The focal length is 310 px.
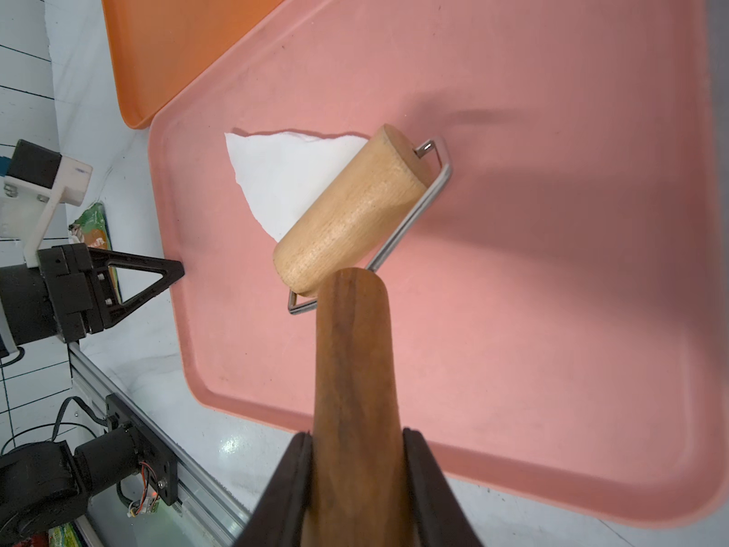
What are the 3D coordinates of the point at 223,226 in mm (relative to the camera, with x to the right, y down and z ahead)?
(-124, -38, 266)

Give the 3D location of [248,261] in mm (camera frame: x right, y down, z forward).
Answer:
(-97, -9, 253)

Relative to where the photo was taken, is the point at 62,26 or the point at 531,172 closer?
the point at 531,172

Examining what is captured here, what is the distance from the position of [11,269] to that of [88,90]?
1.036ft

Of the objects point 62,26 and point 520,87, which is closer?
point 520,87

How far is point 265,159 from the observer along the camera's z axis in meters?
0.227

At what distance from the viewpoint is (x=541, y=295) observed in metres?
0.143

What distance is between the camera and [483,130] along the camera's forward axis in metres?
0.148

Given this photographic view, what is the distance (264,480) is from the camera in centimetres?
27.9

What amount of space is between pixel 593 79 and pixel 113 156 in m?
0.484

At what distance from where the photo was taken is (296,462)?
0.076 meters

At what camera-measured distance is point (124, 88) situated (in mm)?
327

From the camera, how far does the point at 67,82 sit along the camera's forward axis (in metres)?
0.444

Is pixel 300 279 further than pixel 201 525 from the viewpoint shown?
No

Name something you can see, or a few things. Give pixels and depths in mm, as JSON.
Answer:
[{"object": "pink tray", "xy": [547, 283], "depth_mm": 141}, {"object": "dough", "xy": [282, 176], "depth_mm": 220}, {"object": "roller", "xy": [348, 213], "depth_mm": 144}]

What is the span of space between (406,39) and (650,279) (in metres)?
0.154

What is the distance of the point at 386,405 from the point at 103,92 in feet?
1.671

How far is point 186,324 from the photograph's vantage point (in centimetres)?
31.8
